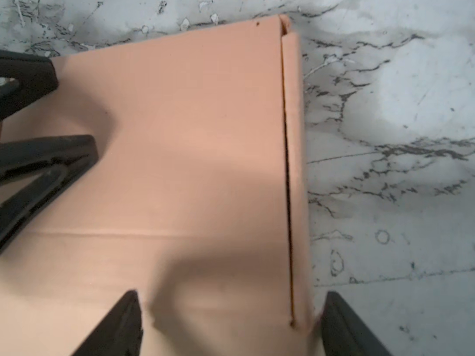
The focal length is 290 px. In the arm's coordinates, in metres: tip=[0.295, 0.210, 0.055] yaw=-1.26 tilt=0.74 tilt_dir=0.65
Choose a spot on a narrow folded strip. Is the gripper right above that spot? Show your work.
Narrow folded strip: at (295, 163)
Where the gripper would land: (236, 311)
Offset right in the picture ≈ 0.020 m
Offset up in the picture ≈ 0.044 m
Picture right, in the arm's axes = (cos(yaw), sin(yaw)) = (cos(-1.26), sin(-1.26)) = (0.306, -0.952)
Picture up, in the arm's axes = (-sin(yaw), cos(yaw)) = (0.952, 0.306)
Move = offset right × picture right + offset up × picture up = 0.020 × (0.306, -0.952) + 0.044 × (0.952, 0.306) = (0.048, -0.006) m
New position = tip + move = (0.295, 0.210) + (0.048, -0.006) = (0.343, 0.204) m
Distance to move = √(0.048² + (-0.006)²) = 0.048 m
Lined up (within 0.02 m)? 0.048 ≥ 0.02, so no
